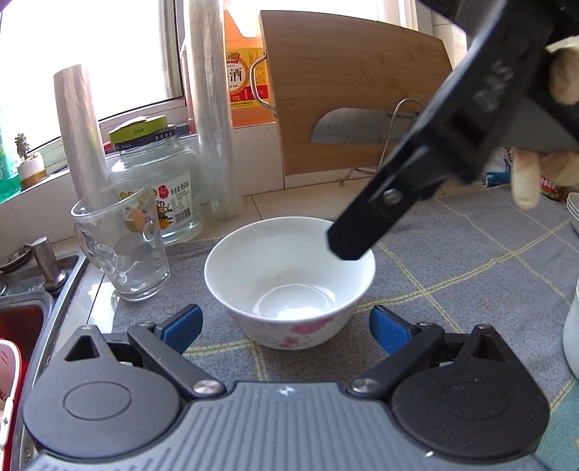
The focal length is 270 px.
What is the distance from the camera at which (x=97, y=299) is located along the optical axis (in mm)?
218

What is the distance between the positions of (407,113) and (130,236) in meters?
0.37

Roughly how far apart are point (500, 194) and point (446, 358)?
1.479 feet

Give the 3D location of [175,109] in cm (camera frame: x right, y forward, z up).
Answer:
(-20.0, 41.0, 23.7)

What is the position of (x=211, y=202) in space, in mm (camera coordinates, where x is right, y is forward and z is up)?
(-96, 333, 51)

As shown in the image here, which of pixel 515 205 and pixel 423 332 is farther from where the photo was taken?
pixel 515 205

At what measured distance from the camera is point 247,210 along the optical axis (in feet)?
1.18

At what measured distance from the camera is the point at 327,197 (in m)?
0.38

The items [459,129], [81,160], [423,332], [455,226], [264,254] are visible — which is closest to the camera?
[459,129]

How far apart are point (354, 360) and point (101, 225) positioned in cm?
20.1

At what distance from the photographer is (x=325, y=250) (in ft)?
0.68

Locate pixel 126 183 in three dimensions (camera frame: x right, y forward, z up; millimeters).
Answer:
(-170, 243, 62)

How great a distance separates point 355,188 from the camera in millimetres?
399

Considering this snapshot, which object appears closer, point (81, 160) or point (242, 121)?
point (81, 160)

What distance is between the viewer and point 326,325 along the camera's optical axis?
140 mm

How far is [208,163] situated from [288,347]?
9.51 inches

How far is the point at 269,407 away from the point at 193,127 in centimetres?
38.1

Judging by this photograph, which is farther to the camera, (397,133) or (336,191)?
(336,191)

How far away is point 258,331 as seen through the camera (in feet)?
0.46

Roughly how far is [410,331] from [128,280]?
0.705ft

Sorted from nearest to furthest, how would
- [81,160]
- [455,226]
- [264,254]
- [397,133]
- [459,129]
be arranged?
[459,129]
[264,254]
[81,160]
[455,226]
[397,133]

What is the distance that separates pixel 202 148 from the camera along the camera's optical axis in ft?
0.98

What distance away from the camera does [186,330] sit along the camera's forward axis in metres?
0.12
